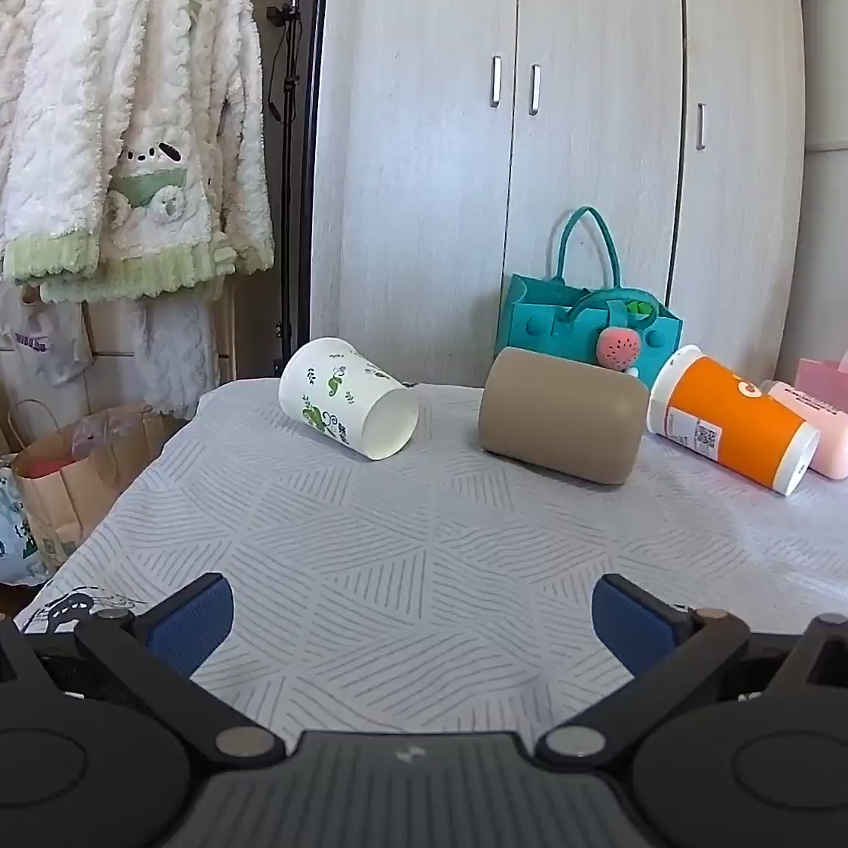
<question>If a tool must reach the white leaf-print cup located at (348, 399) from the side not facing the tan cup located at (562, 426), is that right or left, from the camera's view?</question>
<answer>Left.</answer>
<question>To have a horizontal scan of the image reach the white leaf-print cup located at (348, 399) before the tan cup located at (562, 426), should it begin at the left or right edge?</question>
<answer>Left.</answer>
